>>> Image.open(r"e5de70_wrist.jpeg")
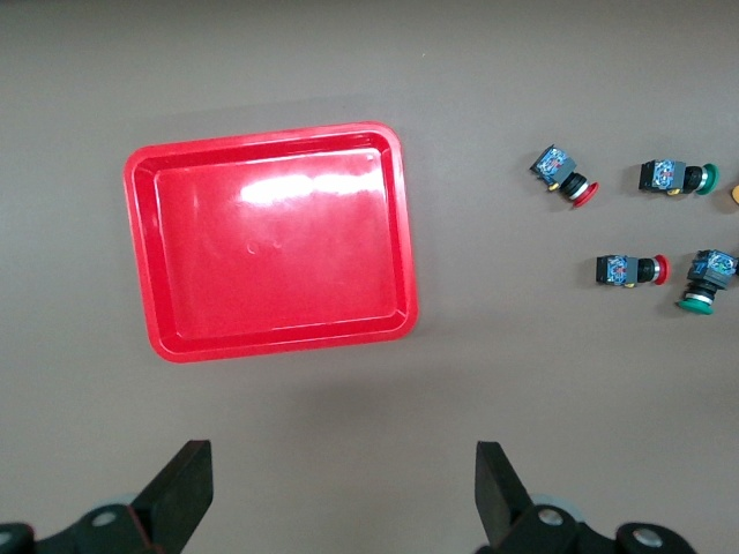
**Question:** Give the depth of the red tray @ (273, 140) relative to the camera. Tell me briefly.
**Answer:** 52.4 cm, roughly.

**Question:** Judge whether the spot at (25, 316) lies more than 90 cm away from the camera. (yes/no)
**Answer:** No

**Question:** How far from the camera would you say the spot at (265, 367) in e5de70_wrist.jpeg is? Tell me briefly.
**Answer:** Maybe 57.9 cm.

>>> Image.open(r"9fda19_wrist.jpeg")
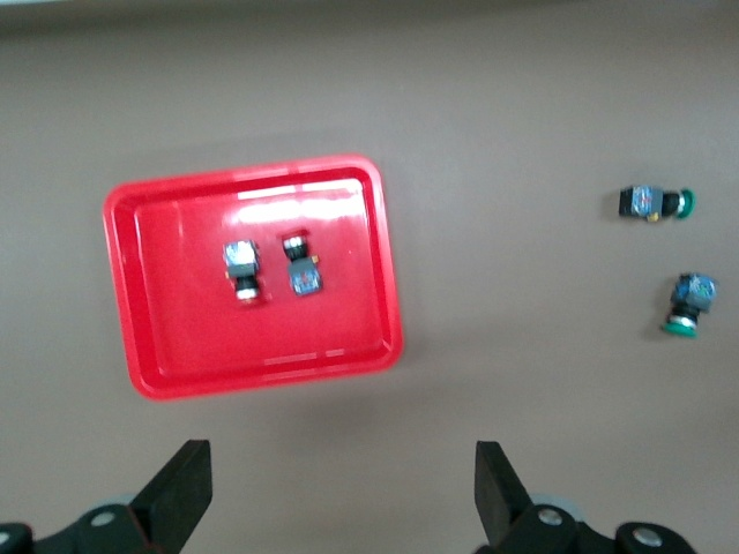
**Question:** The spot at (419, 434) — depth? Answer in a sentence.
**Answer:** Its depth is about 57.9 cm.

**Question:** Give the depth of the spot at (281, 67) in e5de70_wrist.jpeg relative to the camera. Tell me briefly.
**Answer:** Estimated at 54.4 cm.

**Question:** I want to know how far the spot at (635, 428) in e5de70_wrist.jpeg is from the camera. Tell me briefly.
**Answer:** Somewhere near 59.7 cm.

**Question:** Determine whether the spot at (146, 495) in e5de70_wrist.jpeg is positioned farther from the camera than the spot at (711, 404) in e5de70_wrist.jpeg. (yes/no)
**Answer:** No

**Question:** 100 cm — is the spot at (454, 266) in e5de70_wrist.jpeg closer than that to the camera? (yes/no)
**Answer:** Yes

